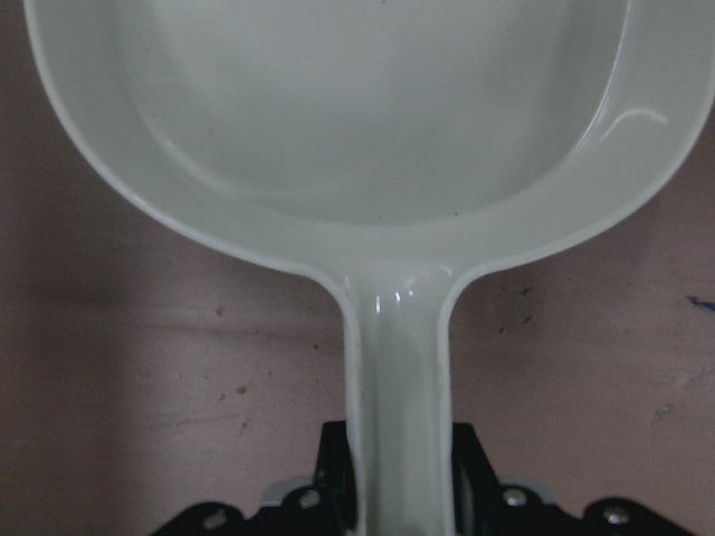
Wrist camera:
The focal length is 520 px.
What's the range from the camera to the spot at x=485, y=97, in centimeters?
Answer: about 21.4 cm
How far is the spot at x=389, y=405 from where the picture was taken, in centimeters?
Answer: about 15.3 cm
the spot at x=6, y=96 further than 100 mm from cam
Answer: yes
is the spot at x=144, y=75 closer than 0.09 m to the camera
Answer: no
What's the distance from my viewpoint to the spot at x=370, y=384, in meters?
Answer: about 0.154 m
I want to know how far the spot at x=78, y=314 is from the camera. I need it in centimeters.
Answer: about 24.1 cm
